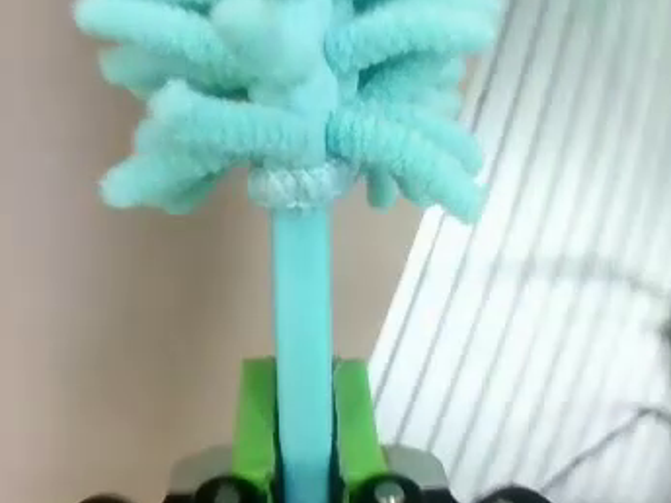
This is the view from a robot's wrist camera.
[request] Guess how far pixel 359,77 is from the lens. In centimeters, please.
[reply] 11.5 centimeters
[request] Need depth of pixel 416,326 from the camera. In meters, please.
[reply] 0.554 meters
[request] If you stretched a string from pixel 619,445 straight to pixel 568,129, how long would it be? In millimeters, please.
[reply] 298 millimeters
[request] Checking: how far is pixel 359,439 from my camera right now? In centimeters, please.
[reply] 12.3 centimeters
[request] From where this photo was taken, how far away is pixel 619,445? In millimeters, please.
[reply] 619 millimeters
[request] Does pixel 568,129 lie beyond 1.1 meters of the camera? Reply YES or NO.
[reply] NO
